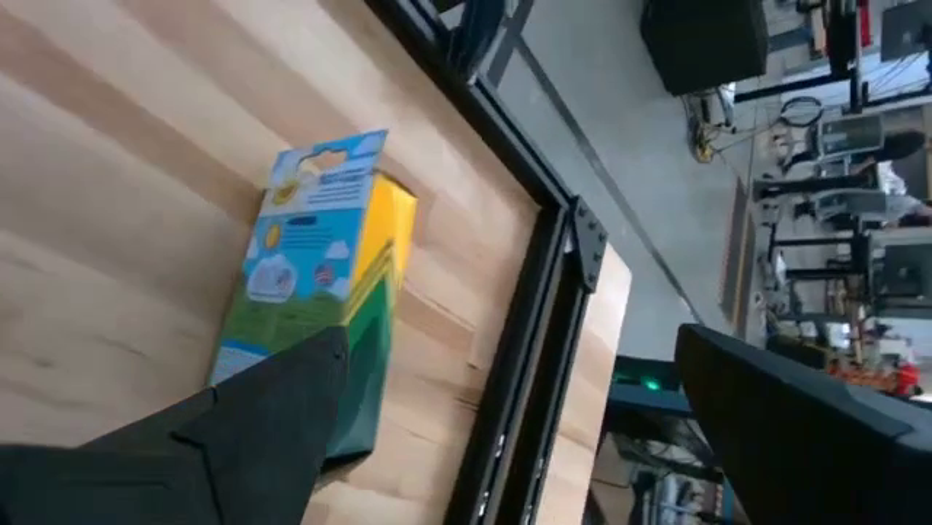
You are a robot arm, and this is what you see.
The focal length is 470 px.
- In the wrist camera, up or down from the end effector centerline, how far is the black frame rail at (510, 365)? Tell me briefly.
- A correction of 0.123 metres down.
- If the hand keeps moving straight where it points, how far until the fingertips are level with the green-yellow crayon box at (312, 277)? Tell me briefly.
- 0.057 metres more.
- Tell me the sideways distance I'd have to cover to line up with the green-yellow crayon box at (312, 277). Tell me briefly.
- 0.068 metres to the left, more or less.
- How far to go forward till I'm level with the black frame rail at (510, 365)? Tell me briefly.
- The black frame rail at (510, 365): 0.185 metres.
